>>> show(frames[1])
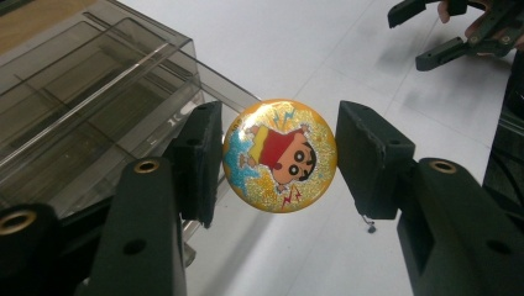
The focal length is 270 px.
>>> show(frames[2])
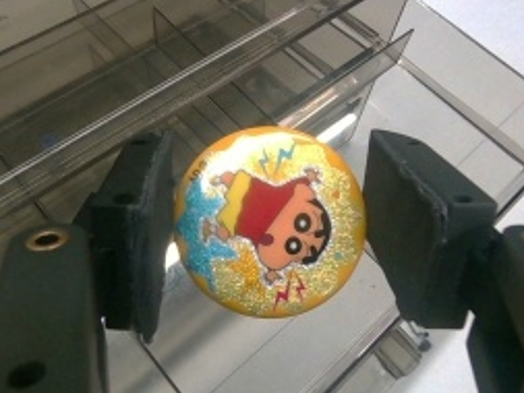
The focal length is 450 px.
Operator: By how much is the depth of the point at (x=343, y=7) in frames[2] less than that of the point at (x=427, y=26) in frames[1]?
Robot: 22.4 centimetres
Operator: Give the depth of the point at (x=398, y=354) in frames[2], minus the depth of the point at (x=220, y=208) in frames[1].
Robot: -11.4 centimetres
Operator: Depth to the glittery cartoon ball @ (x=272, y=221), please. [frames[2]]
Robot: ~9.6 centimetres
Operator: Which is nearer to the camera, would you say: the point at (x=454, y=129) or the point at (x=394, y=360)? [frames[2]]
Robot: the point at (x=394, y=360)
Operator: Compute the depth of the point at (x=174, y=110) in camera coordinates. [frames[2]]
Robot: ~12.7 centimetres
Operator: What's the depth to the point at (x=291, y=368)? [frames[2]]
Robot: ~18.8 centimetres
